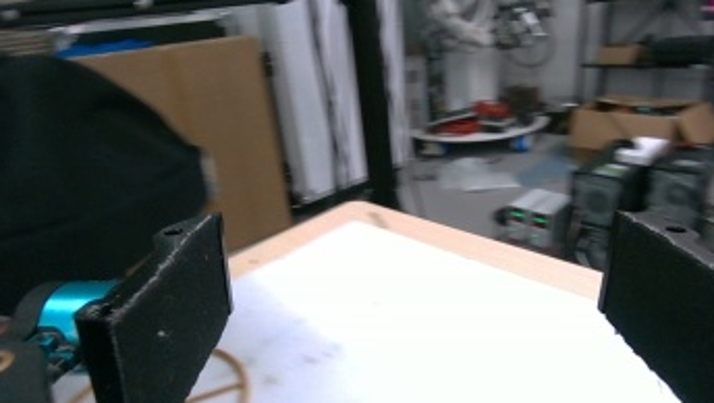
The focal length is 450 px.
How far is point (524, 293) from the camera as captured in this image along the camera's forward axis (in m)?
0.451

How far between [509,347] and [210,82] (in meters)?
1.728

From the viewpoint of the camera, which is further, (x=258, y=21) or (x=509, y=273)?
(x=258, y=21)

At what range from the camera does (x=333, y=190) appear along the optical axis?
2322 millimetres

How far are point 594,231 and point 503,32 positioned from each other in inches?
71.64

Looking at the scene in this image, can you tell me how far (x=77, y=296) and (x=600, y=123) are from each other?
9.236 ft

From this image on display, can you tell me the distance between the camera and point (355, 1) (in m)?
1.343

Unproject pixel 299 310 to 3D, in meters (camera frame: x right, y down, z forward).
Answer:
(-0.060, 0.115, 0.474)

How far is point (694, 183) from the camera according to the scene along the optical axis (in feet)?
4.756

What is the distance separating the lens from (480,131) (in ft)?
9.609

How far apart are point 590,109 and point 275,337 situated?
265.4 cm

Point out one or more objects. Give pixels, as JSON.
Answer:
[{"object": "cap", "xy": [42, 177]}]

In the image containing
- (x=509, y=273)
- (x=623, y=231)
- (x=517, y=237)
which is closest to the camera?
(x=623, y=231)

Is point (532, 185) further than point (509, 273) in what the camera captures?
Yes

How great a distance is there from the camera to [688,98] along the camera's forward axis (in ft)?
8.843

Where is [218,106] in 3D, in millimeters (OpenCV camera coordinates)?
(-564, -385, 1872)

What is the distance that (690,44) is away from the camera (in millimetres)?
2535

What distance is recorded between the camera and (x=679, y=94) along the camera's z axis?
2.724m
